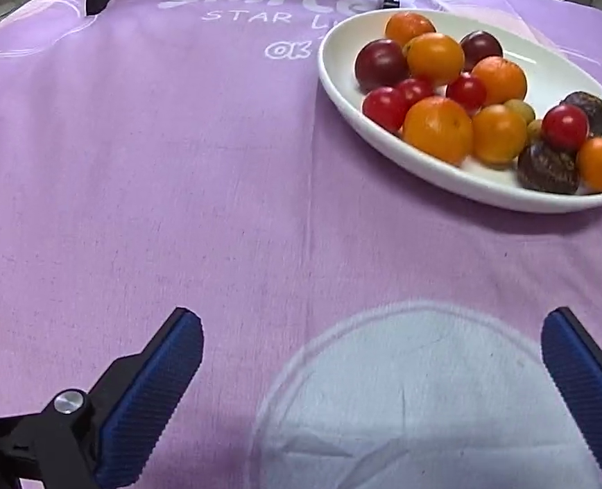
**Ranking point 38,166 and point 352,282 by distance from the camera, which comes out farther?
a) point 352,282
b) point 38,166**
b) point 38,166

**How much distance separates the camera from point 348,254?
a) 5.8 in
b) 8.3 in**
b) 8.3 in

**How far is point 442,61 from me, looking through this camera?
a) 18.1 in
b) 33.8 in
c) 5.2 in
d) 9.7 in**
d) 9.7 in

